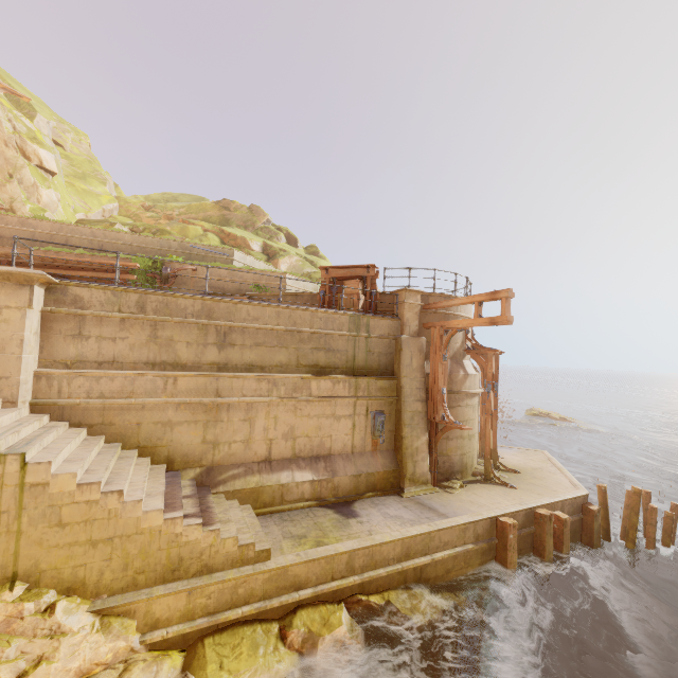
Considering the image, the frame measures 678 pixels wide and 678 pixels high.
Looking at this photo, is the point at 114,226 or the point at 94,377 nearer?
the point at 94,377

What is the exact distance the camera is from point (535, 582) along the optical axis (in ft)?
34.6

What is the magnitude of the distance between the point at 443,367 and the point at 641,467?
22976 millimetres

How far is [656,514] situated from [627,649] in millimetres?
5019

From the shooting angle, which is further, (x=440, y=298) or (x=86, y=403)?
(x=440, y=298)

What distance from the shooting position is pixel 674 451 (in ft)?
96.1

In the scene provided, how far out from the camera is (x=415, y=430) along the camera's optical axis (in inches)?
461

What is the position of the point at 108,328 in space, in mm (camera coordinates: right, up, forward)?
(-5730, 250, 8430)

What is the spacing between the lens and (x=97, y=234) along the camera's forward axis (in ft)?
53.4

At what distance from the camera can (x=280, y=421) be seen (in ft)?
33.1

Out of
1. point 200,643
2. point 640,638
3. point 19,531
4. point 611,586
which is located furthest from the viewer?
point 611,586

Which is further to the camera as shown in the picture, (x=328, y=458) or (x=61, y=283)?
(x=328, y=458)

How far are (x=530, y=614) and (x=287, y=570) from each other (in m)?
7.27

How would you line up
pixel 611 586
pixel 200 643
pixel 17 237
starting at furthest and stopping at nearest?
pixel 611 586, pixel 17 237, pixel 200 643

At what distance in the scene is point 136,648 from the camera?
583 centimetres

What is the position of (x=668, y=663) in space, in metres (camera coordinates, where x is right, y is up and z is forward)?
(7.83, -7.71, 8.05)

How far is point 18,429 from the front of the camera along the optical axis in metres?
6.19

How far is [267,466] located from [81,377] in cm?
521

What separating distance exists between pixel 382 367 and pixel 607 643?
915 centimetres

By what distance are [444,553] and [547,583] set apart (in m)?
4.16

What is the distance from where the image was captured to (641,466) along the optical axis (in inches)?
957

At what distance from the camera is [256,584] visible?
22.8 ft

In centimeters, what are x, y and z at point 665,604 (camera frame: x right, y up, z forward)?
(972, -790, 1009)
